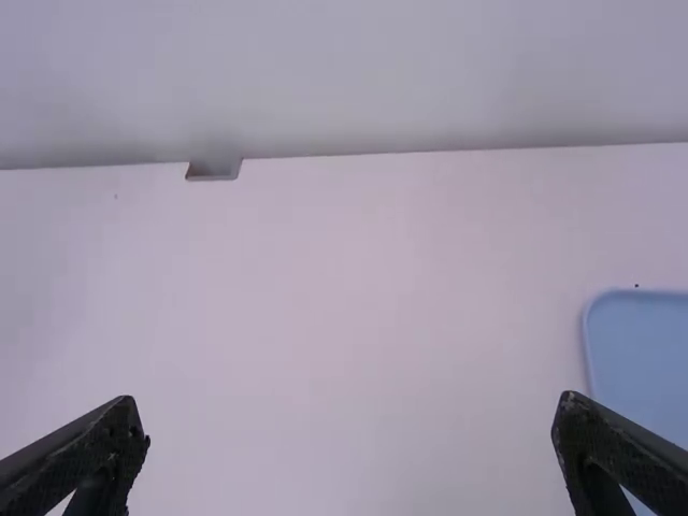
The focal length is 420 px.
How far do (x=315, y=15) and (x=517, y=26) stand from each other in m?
0.173

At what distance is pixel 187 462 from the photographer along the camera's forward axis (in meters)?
0.317

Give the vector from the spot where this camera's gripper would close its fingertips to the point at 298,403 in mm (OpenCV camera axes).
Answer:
(-37, 75, 234)

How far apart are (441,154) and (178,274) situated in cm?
29.7

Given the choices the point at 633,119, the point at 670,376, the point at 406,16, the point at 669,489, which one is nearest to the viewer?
the point at 669,489

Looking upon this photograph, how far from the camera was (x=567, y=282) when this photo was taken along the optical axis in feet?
1.154

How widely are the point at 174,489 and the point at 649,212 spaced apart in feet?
1.507

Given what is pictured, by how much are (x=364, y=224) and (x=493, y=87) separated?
0.182 metres

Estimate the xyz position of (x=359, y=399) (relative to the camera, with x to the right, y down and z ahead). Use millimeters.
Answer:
(11, 105, 325)

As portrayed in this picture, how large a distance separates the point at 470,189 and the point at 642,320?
185 mm

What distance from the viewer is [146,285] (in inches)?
16.17

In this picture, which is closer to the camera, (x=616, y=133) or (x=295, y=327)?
(x=295, y=327)

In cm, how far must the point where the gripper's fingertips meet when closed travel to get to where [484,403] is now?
24.8

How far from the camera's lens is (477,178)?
0.425 meters

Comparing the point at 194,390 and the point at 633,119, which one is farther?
the point at 633,119

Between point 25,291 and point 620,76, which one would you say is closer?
point 620,76

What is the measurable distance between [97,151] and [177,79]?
17.8cm

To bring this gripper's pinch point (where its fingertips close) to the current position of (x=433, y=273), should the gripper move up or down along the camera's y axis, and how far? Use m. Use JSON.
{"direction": "up", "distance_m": 0.026}

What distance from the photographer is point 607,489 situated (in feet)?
0.265

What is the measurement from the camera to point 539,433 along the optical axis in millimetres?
294

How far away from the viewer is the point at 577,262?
0.360m

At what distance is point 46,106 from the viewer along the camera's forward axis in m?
0.475

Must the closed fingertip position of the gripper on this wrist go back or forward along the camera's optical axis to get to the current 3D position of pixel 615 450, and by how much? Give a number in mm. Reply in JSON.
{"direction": "back", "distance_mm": 22}

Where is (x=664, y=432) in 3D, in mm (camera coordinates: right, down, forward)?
(216, 115, 282)

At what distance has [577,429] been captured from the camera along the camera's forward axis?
3.33 inches

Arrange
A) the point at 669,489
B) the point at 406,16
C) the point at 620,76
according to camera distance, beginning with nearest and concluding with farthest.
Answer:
the point at 669,489, the point at 406,16, the point at 620,76

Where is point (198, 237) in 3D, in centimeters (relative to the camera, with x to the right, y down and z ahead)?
(-15.2, -2.7, 43.4)
